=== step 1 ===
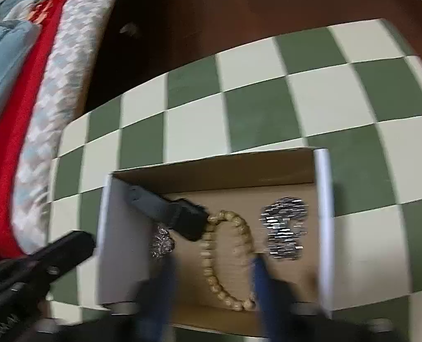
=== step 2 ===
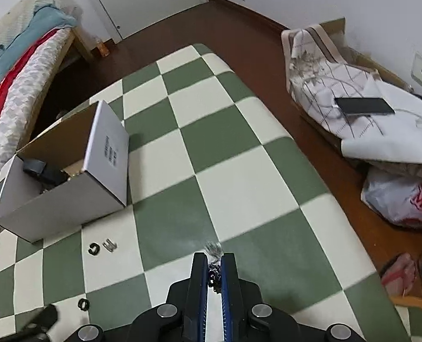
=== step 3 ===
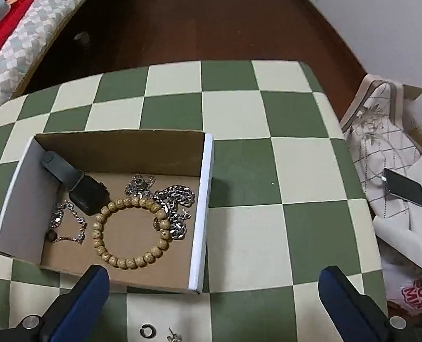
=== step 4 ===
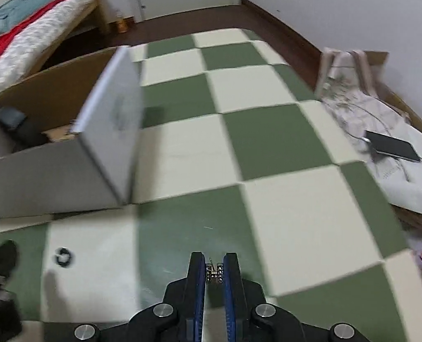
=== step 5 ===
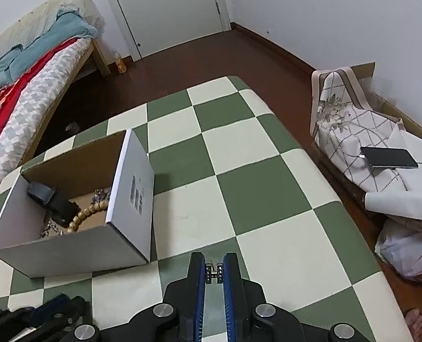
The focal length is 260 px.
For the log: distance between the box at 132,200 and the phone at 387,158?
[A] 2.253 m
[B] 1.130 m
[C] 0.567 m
C
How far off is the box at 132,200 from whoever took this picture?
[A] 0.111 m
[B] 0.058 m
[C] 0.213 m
C
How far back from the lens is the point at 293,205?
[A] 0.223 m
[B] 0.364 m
A
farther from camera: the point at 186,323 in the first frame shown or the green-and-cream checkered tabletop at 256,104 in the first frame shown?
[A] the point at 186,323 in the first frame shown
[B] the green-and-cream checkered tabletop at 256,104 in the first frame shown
B
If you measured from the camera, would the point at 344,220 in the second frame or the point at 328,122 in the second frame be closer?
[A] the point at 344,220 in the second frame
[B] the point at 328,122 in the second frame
A
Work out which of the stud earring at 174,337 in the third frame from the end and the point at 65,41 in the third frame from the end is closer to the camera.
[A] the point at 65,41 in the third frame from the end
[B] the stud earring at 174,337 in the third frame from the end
B
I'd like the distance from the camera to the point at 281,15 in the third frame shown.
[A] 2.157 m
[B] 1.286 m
B
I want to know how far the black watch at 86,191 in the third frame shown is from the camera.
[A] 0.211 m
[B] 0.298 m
A
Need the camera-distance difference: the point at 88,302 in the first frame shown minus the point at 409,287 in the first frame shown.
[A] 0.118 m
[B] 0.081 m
A
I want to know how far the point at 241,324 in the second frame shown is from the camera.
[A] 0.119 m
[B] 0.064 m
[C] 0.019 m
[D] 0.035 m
B
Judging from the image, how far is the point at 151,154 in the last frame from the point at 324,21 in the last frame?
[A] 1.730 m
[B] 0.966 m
B
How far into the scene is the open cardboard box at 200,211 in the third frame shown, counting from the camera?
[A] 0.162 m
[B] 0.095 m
A
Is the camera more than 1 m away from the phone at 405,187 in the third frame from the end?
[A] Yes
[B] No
B
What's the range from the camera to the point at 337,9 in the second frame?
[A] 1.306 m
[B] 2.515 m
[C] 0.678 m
C
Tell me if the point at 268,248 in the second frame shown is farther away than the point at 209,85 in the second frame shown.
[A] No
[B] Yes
A
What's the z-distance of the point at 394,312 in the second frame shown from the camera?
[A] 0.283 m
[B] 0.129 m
B
